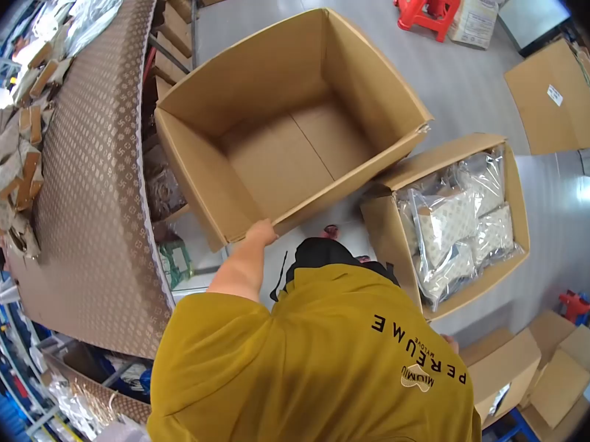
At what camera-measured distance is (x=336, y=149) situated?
3.953ft

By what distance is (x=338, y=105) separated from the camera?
111.9cm

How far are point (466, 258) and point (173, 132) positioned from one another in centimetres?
134.0

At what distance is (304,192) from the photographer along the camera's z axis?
123.6cm

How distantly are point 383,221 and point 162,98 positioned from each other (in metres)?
0.948

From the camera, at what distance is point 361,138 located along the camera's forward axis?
1163 millimetres

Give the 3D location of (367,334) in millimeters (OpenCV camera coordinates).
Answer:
(68, 105, 185)

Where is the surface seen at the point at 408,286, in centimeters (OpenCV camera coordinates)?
(42.0, 24.1, 73.8)

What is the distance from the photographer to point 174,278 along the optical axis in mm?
1125

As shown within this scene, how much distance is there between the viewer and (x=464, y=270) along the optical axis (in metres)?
0.758

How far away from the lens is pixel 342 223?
123.2 cm

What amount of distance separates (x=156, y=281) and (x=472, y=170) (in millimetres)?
1247

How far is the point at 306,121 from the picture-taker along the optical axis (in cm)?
121.1

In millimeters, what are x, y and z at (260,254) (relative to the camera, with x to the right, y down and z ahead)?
(-72, 69, 467)

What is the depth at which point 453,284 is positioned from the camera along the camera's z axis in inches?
29.99
